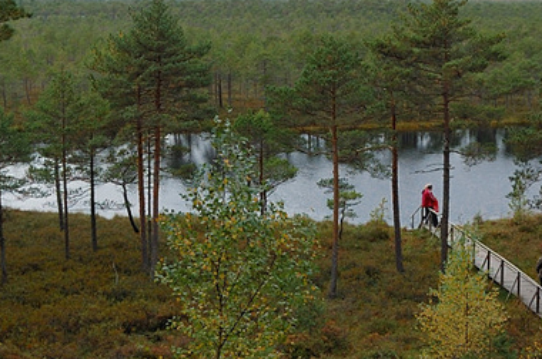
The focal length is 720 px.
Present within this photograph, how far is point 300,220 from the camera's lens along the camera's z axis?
1090 cm

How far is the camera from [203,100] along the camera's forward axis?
107ft

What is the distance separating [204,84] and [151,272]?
28.8 feet

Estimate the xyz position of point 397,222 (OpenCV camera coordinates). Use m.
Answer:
(5.48, 1.87, 30.82)

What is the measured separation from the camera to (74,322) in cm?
2609

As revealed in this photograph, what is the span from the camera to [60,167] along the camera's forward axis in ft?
137

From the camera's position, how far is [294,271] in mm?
10379

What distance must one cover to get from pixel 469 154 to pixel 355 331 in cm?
954

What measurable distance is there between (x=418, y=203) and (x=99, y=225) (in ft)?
68.0

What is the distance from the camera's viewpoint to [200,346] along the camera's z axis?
1022 centimetres

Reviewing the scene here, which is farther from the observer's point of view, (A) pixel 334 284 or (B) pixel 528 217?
(B) pixel 528 217

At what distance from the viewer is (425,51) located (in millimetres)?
27078

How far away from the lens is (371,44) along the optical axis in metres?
27.5

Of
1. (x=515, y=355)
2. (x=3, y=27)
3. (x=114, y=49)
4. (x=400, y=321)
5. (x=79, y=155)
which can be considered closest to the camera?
(x=3, y=27)

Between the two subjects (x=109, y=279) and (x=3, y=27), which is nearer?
(x=3, y=27)

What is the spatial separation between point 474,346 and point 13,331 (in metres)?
15.7

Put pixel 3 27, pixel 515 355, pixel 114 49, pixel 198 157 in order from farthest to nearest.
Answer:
pixel 198 157 → pixel 114 49 → pixel 515 355 → pixel 3 27

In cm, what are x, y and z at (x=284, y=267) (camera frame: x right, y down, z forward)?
(21, 124, 1029)

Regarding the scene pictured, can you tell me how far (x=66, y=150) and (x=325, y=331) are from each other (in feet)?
61.7

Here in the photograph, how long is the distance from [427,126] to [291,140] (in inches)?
1794

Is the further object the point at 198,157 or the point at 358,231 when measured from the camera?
the point at 198,157

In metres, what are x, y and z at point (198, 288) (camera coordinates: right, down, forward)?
(-0.97, 1.49, 10.05)

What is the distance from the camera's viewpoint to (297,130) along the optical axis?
32.7 metres
